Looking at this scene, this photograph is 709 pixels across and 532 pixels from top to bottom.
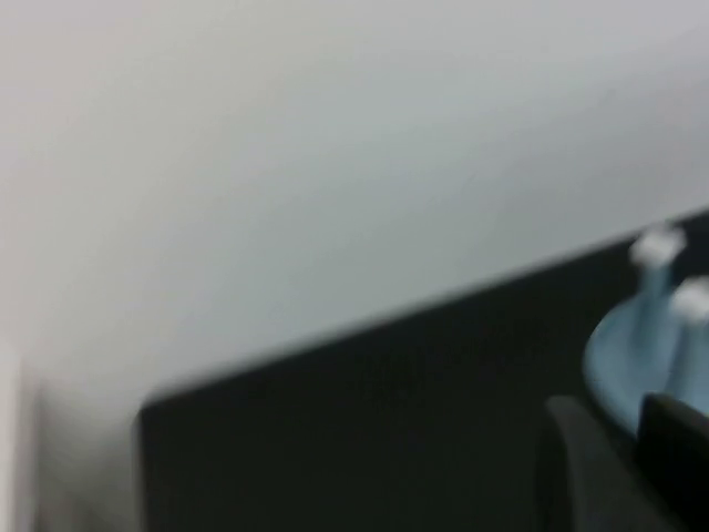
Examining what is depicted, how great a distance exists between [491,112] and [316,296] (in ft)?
0.76

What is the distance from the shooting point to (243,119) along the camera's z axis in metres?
0.51

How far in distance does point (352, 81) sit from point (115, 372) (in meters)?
0.35

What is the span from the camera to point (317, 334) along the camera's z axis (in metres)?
0.67

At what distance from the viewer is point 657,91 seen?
2.027ft

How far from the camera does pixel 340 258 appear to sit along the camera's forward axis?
62.6 centimetres

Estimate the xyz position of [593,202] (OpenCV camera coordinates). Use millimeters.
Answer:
(236, -71, 678)

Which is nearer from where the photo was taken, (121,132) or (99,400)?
(121,132)

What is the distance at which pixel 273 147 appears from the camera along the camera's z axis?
53.5cm

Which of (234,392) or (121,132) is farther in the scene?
(234,392)

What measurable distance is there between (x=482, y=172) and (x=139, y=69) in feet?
1.00

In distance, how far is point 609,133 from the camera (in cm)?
63.1

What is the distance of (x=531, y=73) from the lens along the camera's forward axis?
56.5 centimetres

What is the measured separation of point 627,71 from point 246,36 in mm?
336

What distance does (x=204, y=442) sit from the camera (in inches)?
23.60

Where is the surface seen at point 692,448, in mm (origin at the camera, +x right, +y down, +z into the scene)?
(48, 25, 98)

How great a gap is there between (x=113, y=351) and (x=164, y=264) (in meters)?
0.11

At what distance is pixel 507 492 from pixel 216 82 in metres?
0.37

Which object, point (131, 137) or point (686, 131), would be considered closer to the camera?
point (131, 137)

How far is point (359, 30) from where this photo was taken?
0.50m

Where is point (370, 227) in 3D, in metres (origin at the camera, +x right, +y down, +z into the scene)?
(0.012, -0.041, 0.615)
